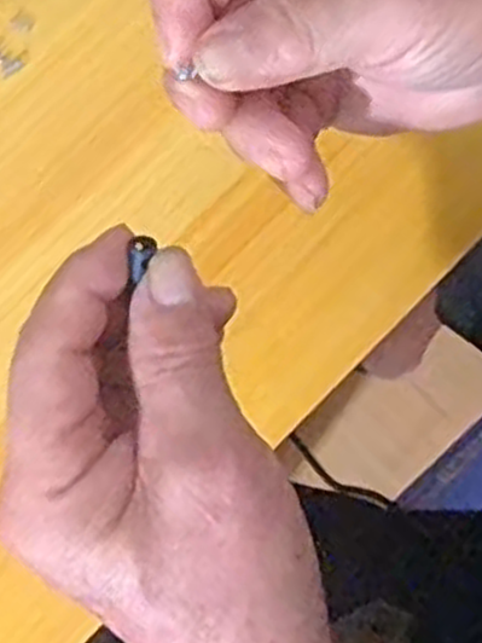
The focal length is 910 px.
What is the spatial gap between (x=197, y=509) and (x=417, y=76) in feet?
0.443

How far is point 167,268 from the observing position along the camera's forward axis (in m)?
0.251

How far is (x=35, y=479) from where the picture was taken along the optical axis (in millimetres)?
233

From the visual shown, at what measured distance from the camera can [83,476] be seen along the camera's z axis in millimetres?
233

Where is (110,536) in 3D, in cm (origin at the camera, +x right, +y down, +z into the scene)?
(-3.2, 5.1, 23.2)

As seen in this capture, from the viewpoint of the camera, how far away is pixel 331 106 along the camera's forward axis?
0.300 metres

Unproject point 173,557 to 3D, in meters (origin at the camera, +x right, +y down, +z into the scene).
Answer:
(-0.017, 0.056, 0.232)

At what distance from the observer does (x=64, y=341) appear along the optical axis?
23.8 centimetres

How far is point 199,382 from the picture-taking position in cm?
24.2

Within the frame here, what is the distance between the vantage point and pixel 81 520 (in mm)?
232

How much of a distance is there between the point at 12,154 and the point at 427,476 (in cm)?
31.1

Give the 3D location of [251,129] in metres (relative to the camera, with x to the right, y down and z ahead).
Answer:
(0.003, -0.055, 0.259)

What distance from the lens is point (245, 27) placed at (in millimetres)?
248

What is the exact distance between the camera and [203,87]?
0.835ft
